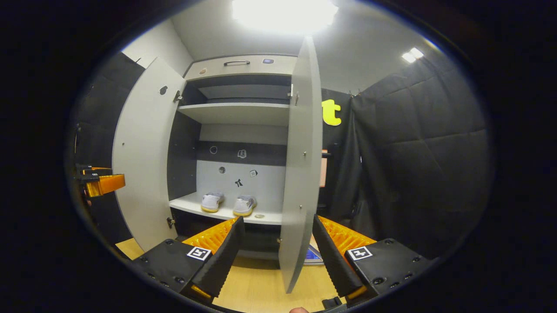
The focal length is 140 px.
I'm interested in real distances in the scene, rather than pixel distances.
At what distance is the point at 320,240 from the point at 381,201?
907 millimetres

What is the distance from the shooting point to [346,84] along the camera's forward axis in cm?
114.6

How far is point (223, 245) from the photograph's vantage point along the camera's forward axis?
81 millimetres

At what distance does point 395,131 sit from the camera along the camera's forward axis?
63.2 centimetres

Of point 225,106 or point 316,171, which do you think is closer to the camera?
point 316,171

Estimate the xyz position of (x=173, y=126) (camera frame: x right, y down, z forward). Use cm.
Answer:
(-43.9, -15.6, 43.4)

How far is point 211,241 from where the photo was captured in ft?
0.282

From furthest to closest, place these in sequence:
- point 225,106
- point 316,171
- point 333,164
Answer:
point 333,164 → point 225,106 → point 316,171

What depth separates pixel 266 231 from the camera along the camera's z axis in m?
0.605

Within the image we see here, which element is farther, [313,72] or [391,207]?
[391,207]

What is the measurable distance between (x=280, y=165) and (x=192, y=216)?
0.575 m

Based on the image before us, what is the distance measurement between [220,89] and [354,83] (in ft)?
4.438

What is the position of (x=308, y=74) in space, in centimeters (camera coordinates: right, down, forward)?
(5.1, -17.3, 20.1)

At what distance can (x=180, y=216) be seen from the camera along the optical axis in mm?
461

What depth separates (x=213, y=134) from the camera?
2.232ft

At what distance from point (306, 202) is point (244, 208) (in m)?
0.353

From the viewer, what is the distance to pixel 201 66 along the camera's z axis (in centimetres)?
43.6
